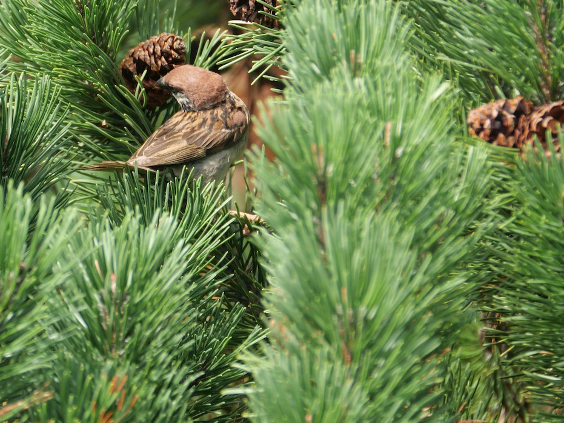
How far off is the bird perched on branch at x=194, y=128 from whoever took this picture, in mm? Leave out the unit.

591

Find the depth of the spot at pixel x=358, y=164. Give it in mm. Leave out the unit.

319

Tell me the distance from the viewpoint to the pine cone at x=153, y=65. Give it in mm. Leave out the unit.

514

Quick check: how far is the bird perched on branch at x=194, y=128 from the pine cone at x=153, y=65, in mm? Leave out the unit.

85

For this image, determine the depth of the spot at pixel x=345, y=306. Give it in mm. Leave out the unit.

311

How far is the spot at pixel x=111, y=279 from me, looking through this camera, in mm? Leave out the unit.

340

